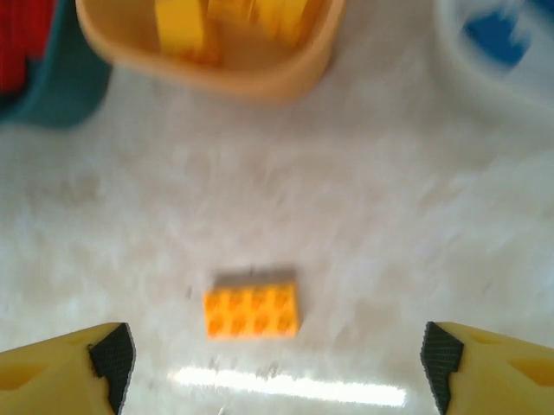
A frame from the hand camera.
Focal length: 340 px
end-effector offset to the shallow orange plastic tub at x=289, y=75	Right by 0.6 centimeters, then up by 5.9 centimeters, then forward by 12.0 centimeters.
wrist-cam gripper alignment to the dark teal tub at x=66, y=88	Left by 14.3 centimeters, then up by 4.8 centimeters.
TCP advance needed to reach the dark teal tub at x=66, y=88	17.4 centimeters.
